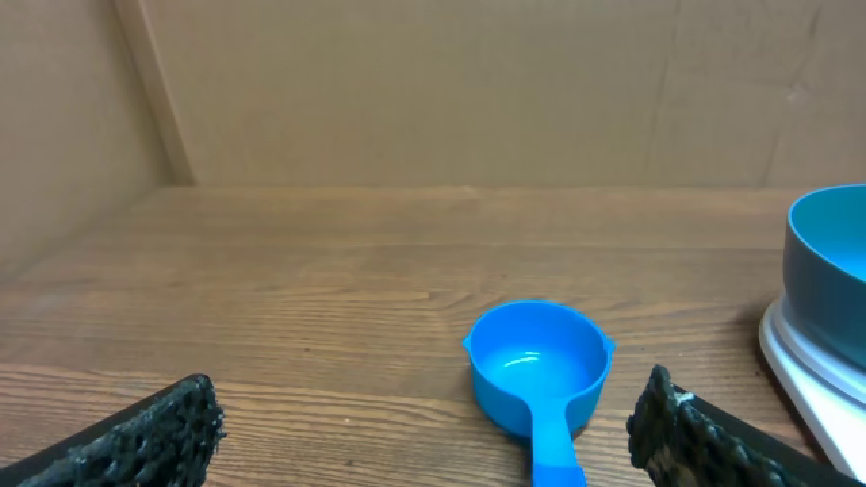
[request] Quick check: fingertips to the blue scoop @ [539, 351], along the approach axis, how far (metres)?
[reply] Roughly 0.178 metres ahead of the tips.
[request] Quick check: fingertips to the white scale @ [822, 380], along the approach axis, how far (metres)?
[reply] Roughly 0.132 metres ahead of the tips.
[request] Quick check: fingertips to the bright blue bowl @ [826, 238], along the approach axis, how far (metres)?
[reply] Roughly 0.215 metres ahead of the tips.
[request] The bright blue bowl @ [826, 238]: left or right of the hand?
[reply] Easy: right.
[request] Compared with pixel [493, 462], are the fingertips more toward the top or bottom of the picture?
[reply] The fingertips are closer to the top edge than pixel [493, 462].
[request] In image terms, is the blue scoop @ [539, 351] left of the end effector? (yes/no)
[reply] No.
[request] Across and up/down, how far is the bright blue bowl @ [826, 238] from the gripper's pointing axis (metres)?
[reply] Shift 0.284 metres to the right and 0.063 metres down.
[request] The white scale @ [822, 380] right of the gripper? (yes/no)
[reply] Yes.
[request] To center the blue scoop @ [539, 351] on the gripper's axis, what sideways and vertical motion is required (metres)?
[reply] The in-plane displacement from the gripper axis to the blue scoop @ [539, 351] amounts to 0.075 metres to the right and 0.135 metres down.
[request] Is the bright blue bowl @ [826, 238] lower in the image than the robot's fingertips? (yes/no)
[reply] No.
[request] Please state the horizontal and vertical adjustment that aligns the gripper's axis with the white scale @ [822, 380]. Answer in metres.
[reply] The alignment correction needed for the white scale @ [822, 380] in the gripper's frame is 0.237 metres to the right and 0.119 metres down.
